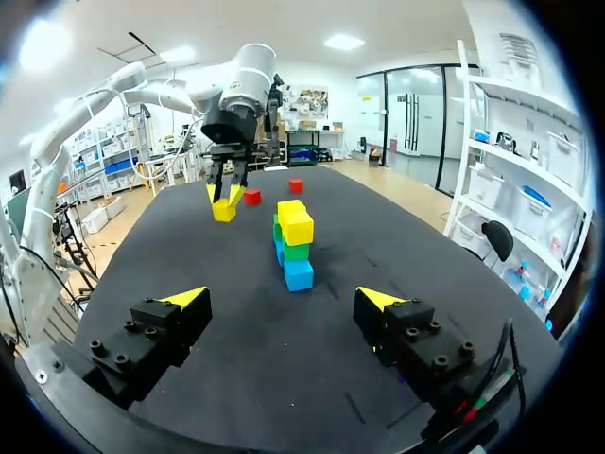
[request] The spot at (x=278, y=372) is less than 0.078 m from camera, true?
A: No B: Yes
[reply] A: No
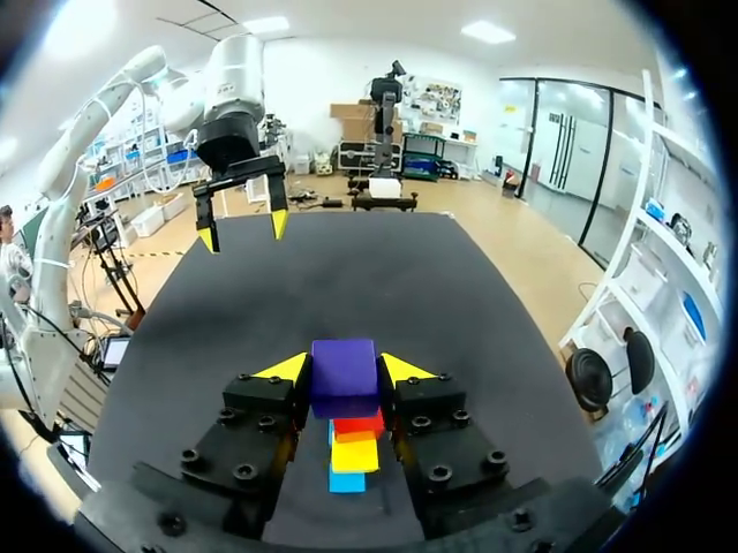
[request] The spot at (x=499, y=356) is less than 0.6 m from camera, true?
A: No B: Yes
[reply] B: Yes
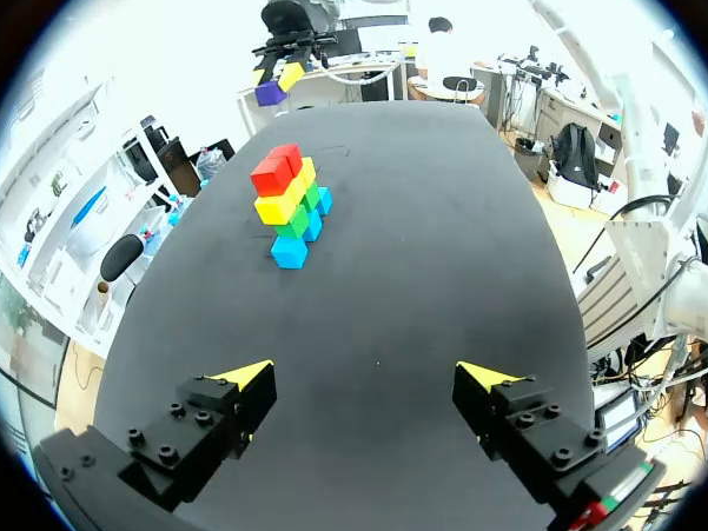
[request] The spot at (x=484, y=178) is less than 0.6 m from camera, true?
A: No B: Yes
[reply] B: Yes
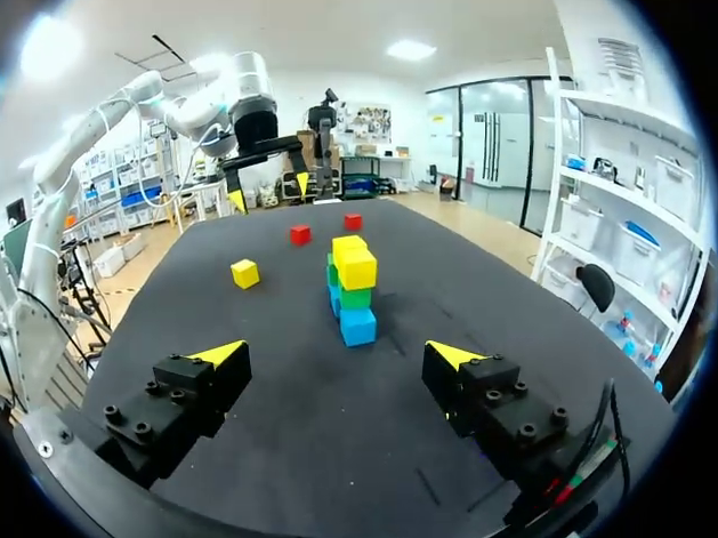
[request] The spot at (x=526, y=327) is less than 0.2 m from camera, true?
A: No B: Yes
[reply] A: No
